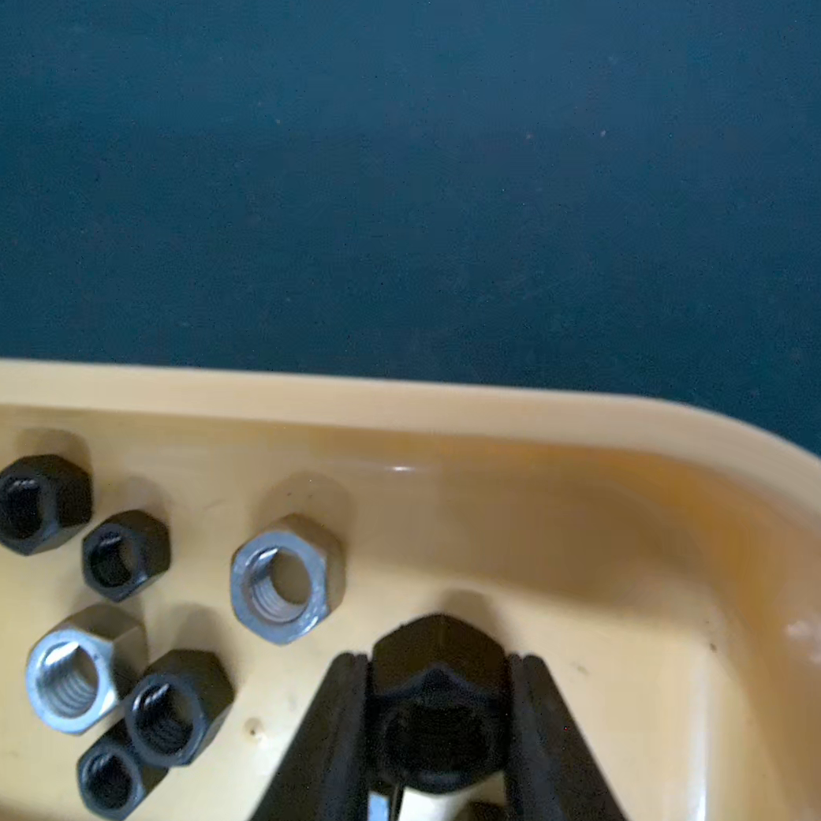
Should the larger black nut at (180, 698) be slid right or left to be centred horizontally, assuming the camera doesn't move?
=> Right
Is the larger black nut at (180, 698) too wide for a 0.9 cm grip? Write 1 for yes and 0 for no.
=> 1
